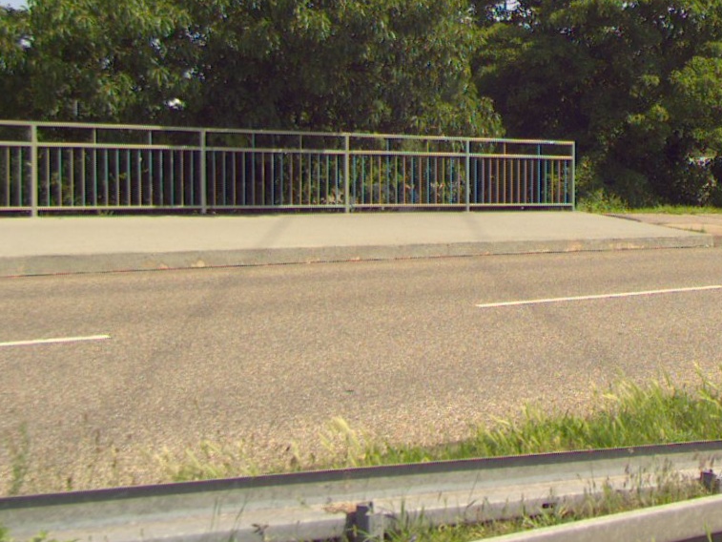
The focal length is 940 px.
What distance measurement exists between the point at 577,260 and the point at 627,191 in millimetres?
11456

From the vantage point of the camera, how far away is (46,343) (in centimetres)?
723

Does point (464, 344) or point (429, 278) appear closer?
point (464, 344)

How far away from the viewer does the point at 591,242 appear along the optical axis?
13.3m

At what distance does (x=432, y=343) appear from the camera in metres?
7.02

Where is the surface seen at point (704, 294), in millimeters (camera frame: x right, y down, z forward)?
(3552, 245, 9531)

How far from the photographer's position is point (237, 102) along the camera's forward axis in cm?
1423

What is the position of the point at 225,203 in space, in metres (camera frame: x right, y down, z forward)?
(-2.30, -1.13, 16.41)

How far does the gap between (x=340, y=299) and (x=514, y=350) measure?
2.66 meters

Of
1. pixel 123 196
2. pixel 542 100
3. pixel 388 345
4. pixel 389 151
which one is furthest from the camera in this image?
pixel 542 100

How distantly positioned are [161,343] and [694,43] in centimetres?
2022

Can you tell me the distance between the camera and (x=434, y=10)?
13.2 meters

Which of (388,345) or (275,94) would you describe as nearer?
(388,345)

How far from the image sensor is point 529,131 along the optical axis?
2762 cm

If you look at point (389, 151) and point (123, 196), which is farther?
point (389, 151)

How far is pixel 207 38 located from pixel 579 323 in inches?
326

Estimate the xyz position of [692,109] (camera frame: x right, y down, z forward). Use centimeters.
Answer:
(818, -379, 2228)

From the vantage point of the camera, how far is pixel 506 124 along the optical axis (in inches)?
1133

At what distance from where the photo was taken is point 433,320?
7.96m

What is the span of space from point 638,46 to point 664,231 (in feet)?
31.3

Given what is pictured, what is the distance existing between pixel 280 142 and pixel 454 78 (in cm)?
307

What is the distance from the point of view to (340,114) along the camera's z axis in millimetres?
15804

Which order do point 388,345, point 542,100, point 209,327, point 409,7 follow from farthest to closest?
point 542,100 > point 409,7 > point 209,327 > point 388,345
